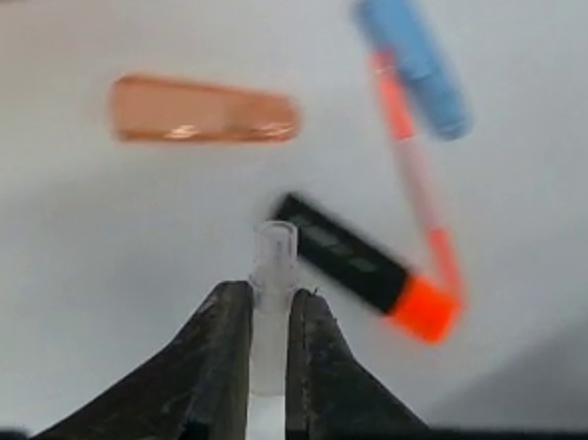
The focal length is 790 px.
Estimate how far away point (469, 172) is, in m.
0.411
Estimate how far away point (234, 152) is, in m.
0.353
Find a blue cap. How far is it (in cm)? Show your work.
Position in the image: (387, 14)
Edges: (397, 73), (439, 50)
Span in pixels = sqrt((439 - 397)^2 + (73 - 50)^2) = 48 px
Physical span: about 2.5 cm
Depth = focal length * physical span / span in pixels = 790 * 2.5 / 48 = 41.1 cm
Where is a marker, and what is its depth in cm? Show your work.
Position in the image: (401, 293)
Edges: (349, 290), (377, 247)
Span in pixels = sqrt((377 - 349)^2 + (290 - 247)^2) = 51 px
Physical span: about 2.4 cm
Depth = focal length * physical span / span in pixels = 790 * 2.4 / 51 = 37.2 cm
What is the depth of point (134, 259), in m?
0.332
